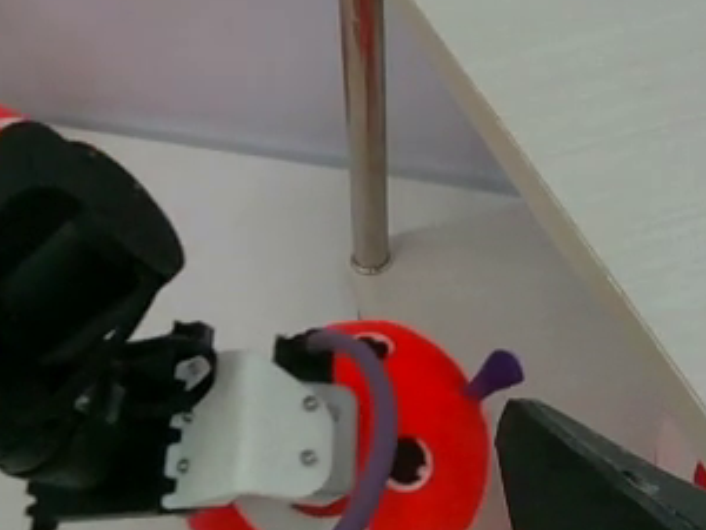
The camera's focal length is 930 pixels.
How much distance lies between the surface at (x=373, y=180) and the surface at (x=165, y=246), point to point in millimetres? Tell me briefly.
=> Close to 322 millimeters.
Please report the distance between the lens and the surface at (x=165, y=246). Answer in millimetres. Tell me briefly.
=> That's 298 millimeters.
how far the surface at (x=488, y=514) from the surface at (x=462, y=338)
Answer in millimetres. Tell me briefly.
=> Estimated: 129 millimeters.
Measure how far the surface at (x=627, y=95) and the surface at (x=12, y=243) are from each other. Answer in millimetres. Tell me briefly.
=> ~207 millimeters
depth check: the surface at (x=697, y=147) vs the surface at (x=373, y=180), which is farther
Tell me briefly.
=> The surface at (x=373, y=180) is further.
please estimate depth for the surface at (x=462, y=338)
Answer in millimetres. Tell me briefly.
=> The surface at (x=462, y=338) sits about 618 millimeters away.
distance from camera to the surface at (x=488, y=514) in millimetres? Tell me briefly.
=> Depth: 528 millimeters.
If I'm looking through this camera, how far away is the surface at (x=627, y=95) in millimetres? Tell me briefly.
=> I'd estimate 321 millimeters.
